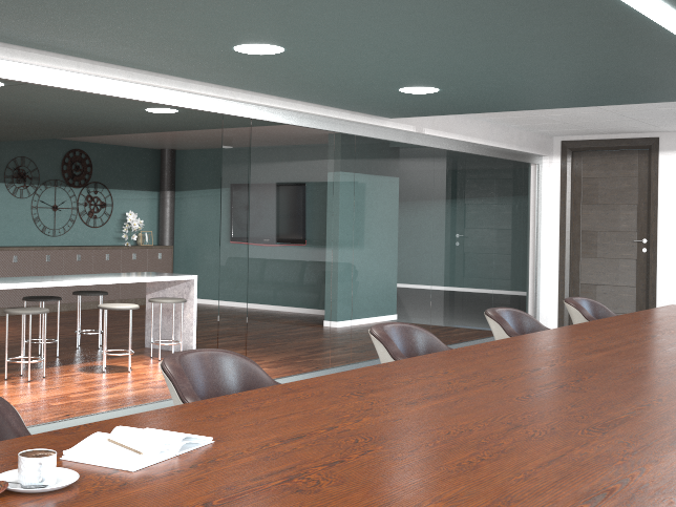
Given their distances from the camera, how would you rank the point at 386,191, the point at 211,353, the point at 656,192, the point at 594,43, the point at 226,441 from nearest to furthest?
1. the point at 226,441
2. the point at 211,353
3. the point at 594,43
4. the point at 386,191
5. the point at 656,192

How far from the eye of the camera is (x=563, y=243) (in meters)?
10.3

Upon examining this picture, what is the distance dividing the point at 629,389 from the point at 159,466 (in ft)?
5.20

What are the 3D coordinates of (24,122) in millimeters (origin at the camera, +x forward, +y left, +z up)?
(8164, 2802, 1172)

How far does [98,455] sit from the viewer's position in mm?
1807

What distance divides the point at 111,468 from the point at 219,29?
2.70 meters

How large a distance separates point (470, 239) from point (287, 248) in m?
2.87

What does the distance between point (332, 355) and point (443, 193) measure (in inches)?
84.4

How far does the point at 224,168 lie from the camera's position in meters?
6.00

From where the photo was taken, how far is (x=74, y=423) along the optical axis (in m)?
5.03

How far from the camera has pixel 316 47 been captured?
447 centimetres

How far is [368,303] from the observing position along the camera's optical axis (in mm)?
7489

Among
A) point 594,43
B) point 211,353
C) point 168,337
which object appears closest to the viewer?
point 211,353

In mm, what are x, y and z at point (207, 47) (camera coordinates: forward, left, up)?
(4504, 641, 1009)

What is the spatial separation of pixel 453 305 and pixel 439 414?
6.37m

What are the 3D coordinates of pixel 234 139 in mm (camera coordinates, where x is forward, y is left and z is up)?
(6080, 681, 754)

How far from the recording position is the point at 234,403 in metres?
2.43

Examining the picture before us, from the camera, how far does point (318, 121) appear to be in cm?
680

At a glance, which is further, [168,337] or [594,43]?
[168,337]

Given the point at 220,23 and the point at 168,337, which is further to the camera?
the point at 168,337

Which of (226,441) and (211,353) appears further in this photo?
(211,353)

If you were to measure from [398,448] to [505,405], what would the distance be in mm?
608

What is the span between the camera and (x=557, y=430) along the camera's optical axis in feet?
7.30
